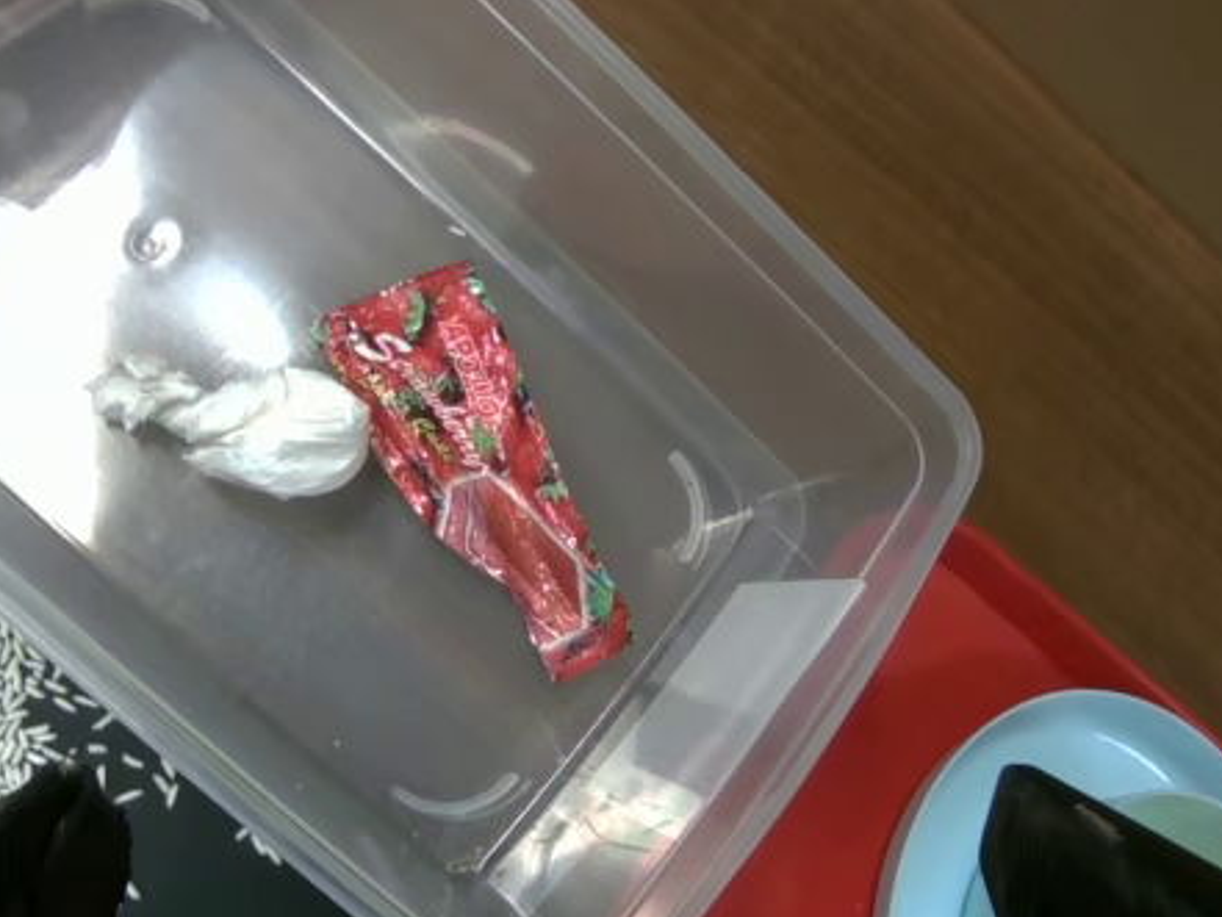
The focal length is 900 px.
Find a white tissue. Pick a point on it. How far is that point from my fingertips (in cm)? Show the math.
Where the fingertips would meet: pixel (548, 814), depth ≈ 9.5 cm
White tissue: pixel (272, 428), depth ≈ 24.5 cm
Ahead = object depth - fingertip depth = 24.5 - 9.5 = 15.0 cm
Right of the fingertips ≈ -7.7 cm
Down from the fingertips ≈ -5.2 cm
Straight-line distance = √(ahead² + right² + down²) = √(15.0² + (-7.7)² + (-5.2)²) = 17.6 cm
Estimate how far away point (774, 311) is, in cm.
24.6
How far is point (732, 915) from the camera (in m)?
0.291
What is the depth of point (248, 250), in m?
0.291
